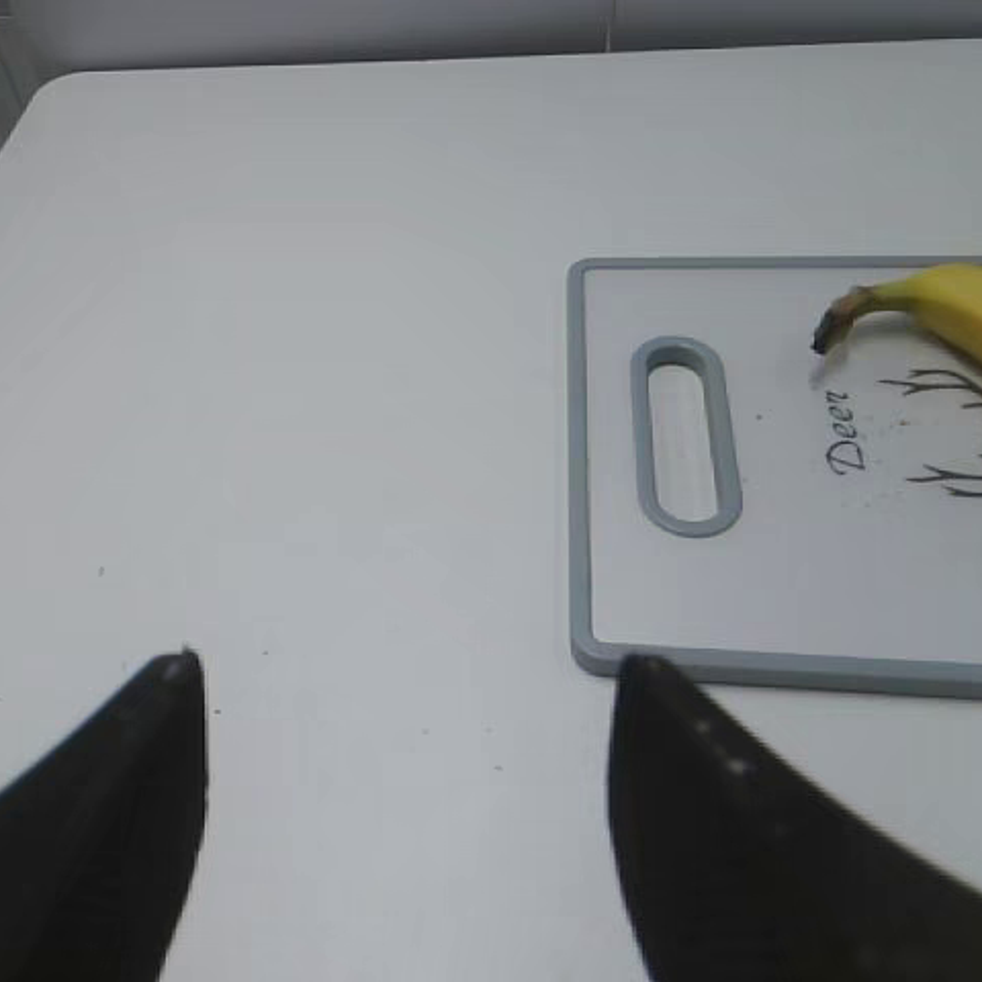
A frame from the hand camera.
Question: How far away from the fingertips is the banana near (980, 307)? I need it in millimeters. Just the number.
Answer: 400

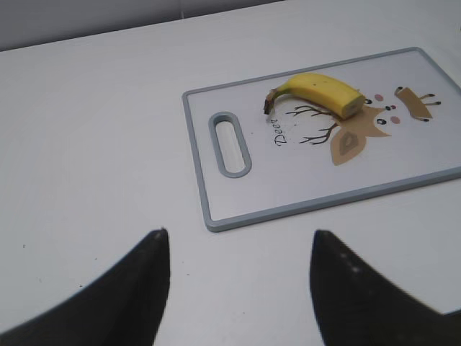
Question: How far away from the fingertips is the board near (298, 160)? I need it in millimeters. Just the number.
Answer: 310

